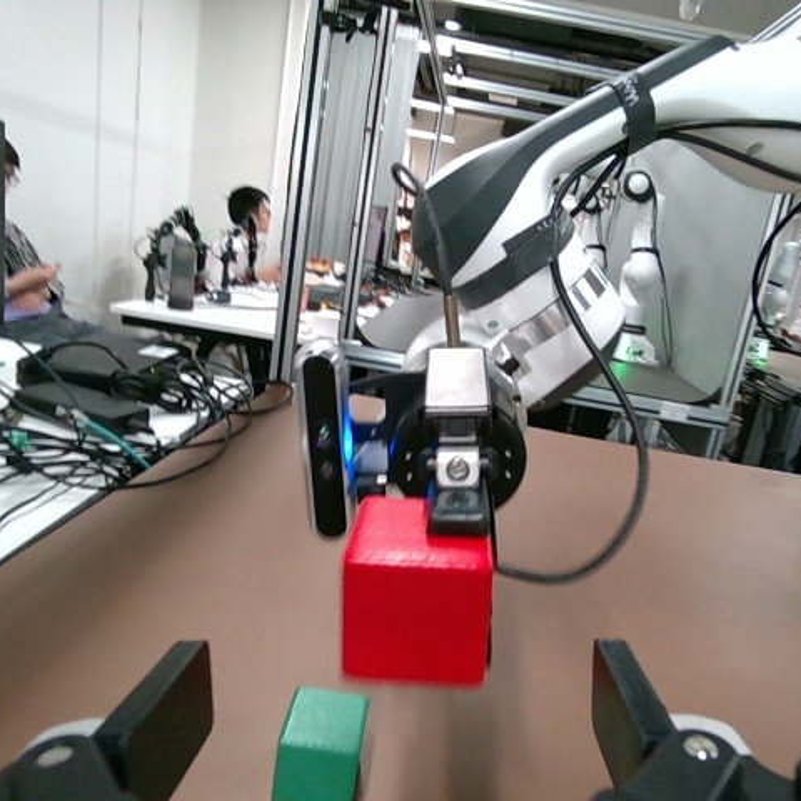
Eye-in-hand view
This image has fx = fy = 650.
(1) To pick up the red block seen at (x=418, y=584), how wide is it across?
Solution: 6.4 cm
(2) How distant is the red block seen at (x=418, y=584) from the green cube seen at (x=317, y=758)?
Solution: 19.2 cm
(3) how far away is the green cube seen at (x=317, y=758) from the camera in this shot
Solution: 39.5 cm
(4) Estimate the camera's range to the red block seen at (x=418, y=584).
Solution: 28.0 cm
